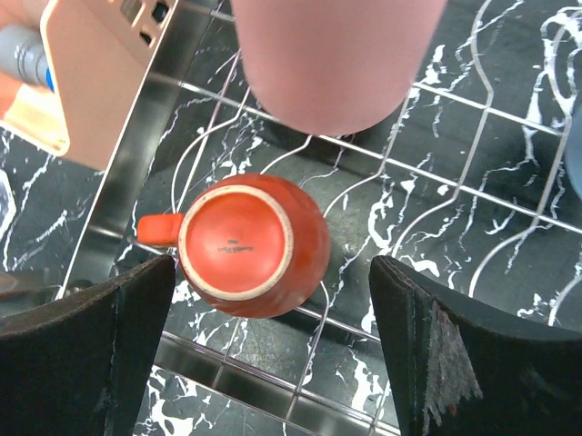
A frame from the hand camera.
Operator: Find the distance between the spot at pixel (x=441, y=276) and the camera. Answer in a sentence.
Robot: The spot at pixel (x=441, y=276) sits 0.21 meters from the camera.
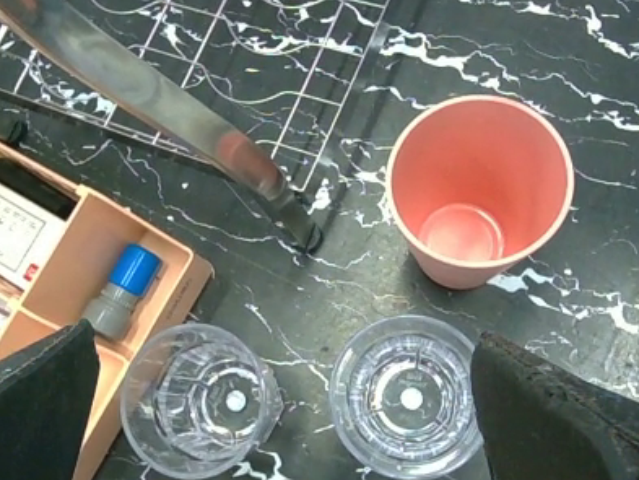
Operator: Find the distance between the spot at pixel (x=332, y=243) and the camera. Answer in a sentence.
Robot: The spot at pixel (x=332, y=243) sits 0.45 meters from the camera.
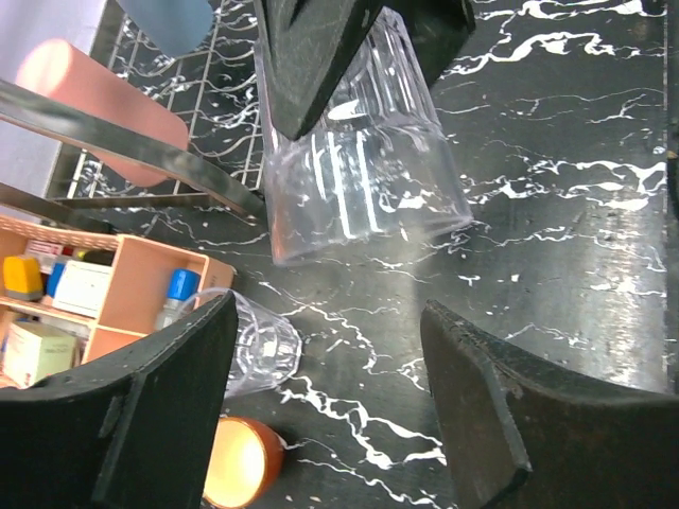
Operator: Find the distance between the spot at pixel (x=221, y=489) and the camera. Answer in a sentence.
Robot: The spot at pixel (x=221, y=489) sits 0.31 meters from the camera.
